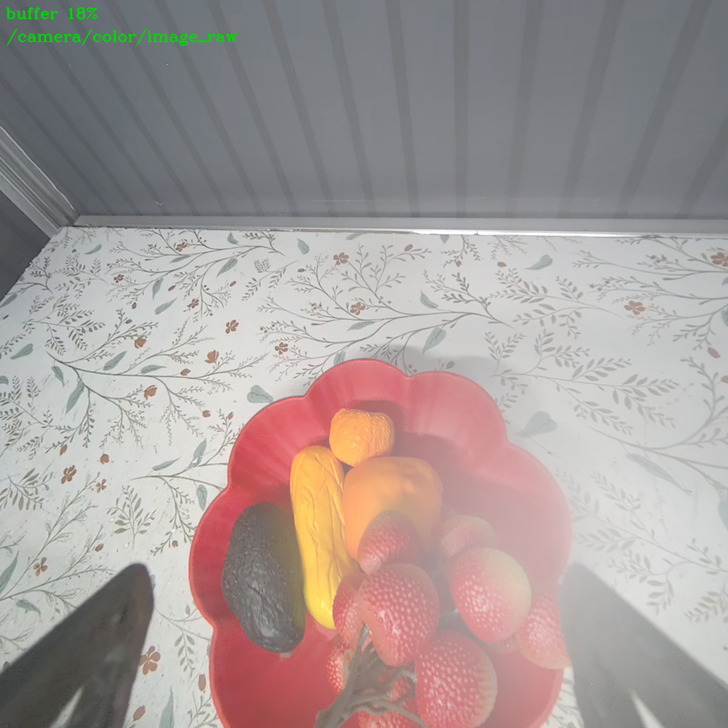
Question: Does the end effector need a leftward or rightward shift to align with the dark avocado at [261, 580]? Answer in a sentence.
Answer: From the hand's current position, the dark avocado at [261, 580] is to the left.

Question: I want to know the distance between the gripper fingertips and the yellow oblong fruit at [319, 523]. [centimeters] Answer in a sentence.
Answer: Measured from the fingertips, the yellow oblong fruit at [319, 523] is 20.8 centimeters away.

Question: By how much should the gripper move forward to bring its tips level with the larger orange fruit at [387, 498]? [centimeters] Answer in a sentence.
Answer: Counting only the direction the gripper points, the larger orange fruit at [387, 498] is ahead of the jaw tips by 13.5 centimeters.

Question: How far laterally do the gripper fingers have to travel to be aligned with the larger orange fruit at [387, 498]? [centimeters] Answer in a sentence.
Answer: Lining my fingers up with the larger orange fruit at [387, 498] takes a sideways move of 2.2 centimeters to the right.

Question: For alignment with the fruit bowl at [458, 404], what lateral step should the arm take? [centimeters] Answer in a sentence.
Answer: Centering the tool tip on the fruit bowl at [458, 404] calls for a sideways translation of 8.1 centimeters to the right.

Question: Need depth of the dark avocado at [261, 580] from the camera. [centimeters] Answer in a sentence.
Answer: From the look of it, the dark avocado at [261, 580] is 26.4 centimeters from the camera.

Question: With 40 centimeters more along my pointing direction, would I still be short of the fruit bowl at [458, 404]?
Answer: No.

